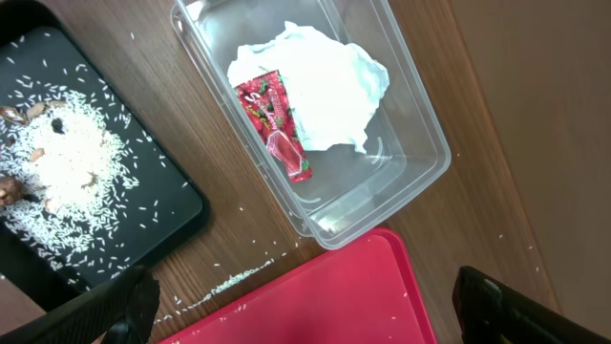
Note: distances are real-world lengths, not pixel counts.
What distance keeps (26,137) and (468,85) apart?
1.906 feet

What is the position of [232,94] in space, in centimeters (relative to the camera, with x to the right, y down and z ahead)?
(-6.6, -7.1, 27.8)

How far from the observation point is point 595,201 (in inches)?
23.00

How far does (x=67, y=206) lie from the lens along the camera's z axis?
33.4 cm

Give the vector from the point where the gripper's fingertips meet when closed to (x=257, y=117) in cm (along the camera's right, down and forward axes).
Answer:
(-5.5, -9.8, 26.1)

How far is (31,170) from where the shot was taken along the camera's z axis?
1.057 ft

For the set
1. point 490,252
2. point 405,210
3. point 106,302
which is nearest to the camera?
point 106,302

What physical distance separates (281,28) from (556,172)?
0.541 m

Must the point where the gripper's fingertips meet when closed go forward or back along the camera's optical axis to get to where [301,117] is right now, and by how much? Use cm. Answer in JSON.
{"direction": "forward", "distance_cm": 29.1}

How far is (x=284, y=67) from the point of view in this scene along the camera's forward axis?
37.2 centimetres

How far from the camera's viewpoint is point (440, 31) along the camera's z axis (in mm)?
464

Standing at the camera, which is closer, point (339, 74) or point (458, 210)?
point (339, 74)

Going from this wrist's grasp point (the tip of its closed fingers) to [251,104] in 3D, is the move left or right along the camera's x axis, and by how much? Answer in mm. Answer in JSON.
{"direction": "left", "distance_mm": 61}

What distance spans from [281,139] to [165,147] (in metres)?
0.135

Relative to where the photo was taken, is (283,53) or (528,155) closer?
(283,53)

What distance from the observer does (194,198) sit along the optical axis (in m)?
0.373

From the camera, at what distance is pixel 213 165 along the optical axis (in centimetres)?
37.9

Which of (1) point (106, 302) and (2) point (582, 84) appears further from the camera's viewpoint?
(2) point (582, 84)

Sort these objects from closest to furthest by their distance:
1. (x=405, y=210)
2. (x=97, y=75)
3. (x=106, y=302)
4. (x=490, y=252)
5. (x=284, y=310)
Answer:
(x=106, y=302) < (x=97, y=75) < (x=284, y=310) < (x=405, y=210) < (x=490, y=252)

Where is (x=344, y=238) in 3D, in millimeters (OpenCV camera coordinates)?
(39, 68, 323)

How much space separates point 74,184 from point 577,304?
0.840 m

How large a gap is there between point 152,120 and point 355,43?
0.272 metres

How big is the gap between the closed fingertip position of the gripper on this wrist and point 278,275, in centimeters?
33.7

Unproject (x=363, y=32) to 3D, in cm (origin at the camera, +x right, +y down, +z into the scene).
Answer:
(7.0, -17.4, 38.2)

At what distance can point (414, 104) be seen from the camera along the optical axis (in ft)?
1.180

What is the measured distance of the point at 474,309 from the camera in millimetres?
84

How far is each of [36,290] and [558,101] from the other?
803 millimetres
